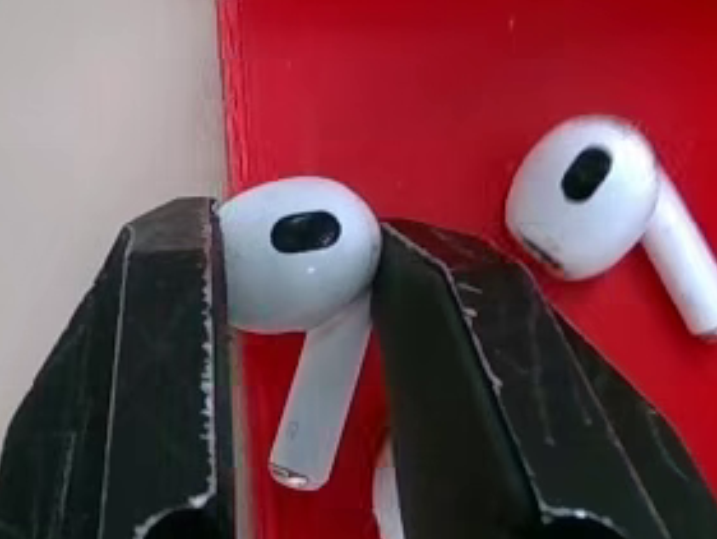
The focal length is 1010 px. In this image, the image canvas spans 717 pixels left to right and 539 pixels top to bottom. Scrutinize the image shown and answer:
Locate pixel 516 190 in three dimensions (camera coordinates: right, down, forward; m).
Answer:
(0.020, -0.010, 0.130)

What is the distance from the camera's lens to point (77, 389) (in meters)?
0.067

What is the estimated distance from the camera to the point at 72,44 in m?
0.118

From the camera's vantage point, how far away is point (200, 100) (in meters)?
0.120

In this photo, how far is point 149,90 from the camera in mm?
119

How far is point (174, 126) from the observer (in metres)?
0.119

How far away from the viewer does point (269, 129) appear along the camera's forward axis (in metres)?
0.127

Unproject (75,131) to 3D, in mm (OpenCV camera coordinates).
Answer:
(-34, -17, 117)

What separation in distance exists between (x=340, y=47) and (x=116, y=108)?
0.031 m

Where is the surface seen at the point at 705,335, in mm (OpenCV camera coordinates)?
(45, 8, 139)

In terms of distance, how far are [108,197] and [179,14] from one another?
0.024 m

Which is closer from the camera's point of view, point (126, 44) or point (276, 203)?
point (276, 203)

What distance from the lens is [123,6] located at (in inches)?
4.68

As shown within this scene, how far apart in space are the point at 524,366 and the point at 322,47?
6.7cm

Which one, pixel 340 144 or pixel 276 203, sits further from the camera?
pixel 340 144

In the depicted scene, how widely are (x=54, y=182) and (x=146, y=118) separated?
0.013m

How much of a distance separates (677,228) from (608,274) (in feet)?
0.035

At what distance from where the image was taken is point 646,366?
13.9 cm

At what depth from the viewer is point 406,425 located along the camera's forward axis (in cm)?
9.0

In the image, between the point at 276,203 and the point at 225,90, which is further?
the point at 225,90

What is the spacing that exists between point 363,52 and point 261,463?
0.175 ft
